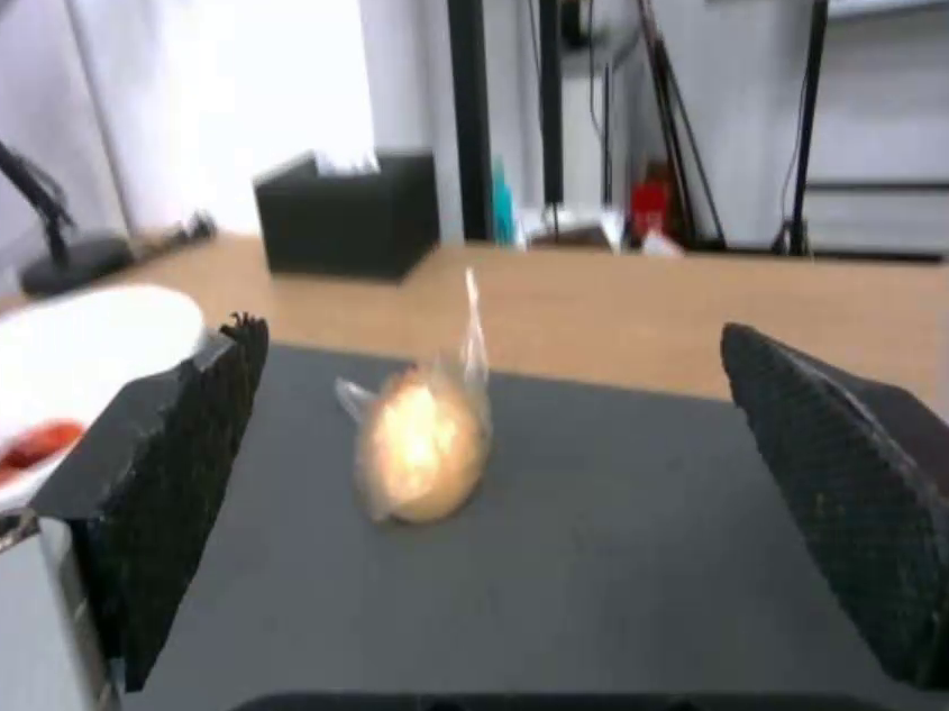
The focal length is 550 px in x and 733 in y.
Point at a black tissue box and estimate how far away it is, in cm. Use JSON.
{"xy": [362, 226], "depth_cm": 64.1}
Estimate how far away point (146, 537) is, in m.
0.078
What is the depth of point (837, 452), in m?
0.088
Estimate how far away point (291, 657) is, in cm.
28.1
